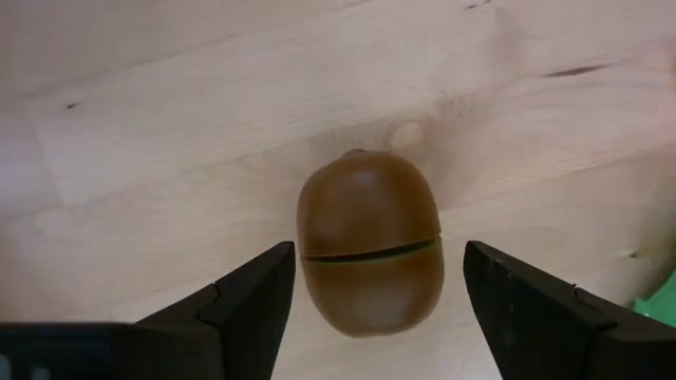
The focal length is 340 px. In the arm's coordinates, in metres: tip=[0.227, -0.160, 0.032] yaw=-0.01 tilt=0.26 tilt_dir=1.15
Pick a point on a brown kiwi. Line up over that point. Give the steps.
Brown kiwi: pixel (369, 211)
Spot straight below the gripper: (372, 253)
Gap right in the image ≈ -0.001 m
Gap up in the image ≈ 0.014 m
Image right, in the arm's axes = (cos(yaw), sin(yaw)) = (cos(-0.01), sin(-0.01)) = (1.000, -0.010)
Image up, in the arm's axes = (-sin(yaw), cos(yaw)) = (0.010, 1.000)
Move = gap right × image right + gap up × image up = -0.001 × (1.000, -0.010) + 0.014 × (0.010, 1.000) = (-0.001, 0.014) m
Target = tip + move = (0.227, -0.160) + (-0.001, 0.014) = (0.226, -0.146) m
Length of the move = √((-0.001)² + 0.014²) = 0.014 m
Lined up already (within 0.02 m)? 0.014 < 0.02, so yes
